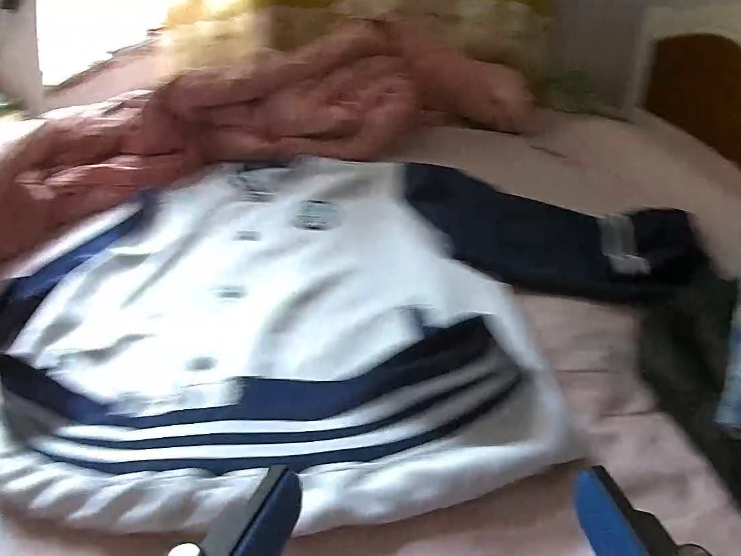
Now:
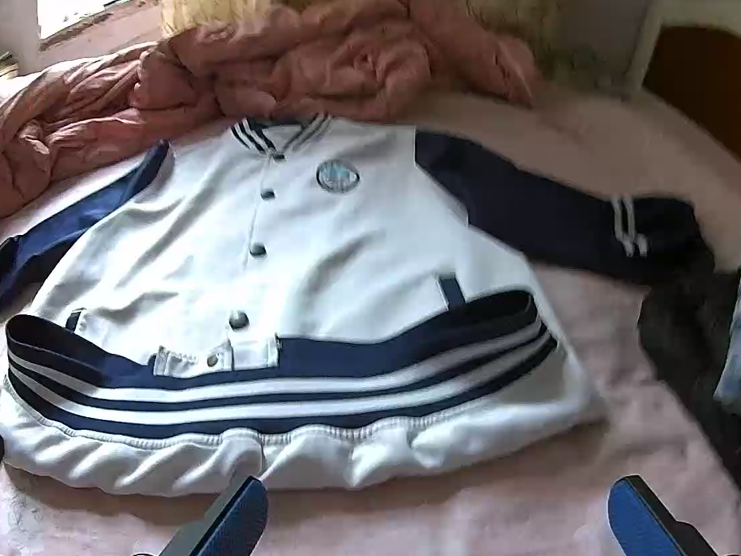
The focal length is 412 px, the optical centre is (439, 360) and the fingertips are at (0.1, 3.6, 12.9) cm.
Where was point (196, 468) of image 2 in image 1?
[143, 507]
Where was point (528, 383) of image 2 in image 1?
[491, 421]
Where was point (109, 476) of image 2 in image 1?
[68, 508]
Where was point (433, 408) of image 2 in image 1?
[383, 451]
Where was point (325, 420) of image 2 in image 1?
[270, 463]
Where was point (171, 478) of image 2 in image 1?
[123, 514]
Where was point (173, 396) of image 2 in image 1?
[131, 435]
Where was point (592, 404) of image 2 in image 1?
[571, 441]
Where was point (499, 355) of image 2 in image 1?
[455, 392]
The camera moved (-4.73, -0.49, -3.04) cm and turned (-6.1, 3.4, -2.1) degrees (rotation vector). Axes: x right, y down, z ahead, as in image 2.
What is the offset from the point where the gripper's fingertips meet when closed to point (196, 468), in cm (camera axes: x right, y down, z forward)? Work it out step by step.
Match in image 1: (143, 507)
Lens distortion: too large to triangulate
Depth ~ 22.8 cm
Right of the camera ~ -15.9 cm
Down from the camera ~ 7.1 cm
From the fingertips = (right, down, depth) - fingertips = (-15.9, 7.1, 22.8) - (0.1, 3.6, 12.9) = (-16.0, 3.5, 9.9) cm
Would closing now pinch that exact spot? no
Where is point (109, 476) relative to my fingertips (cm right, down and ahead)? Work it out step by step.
Match in image 1: (68, 508)
Lens distortion: too large to triangulate
Depth ~ 21.2 cm
Right of the camera ~ -23.3 cm
Down from the camera ~ 8.2 cm
From the fingertips = (right, down, depth) - fingertips = (-23.3, 8.2, 21.2) - (0.1, 3.6, 12.9) = (-23.4, 4.6, 8.3) cm
Would closing now pinch that exact spot? no
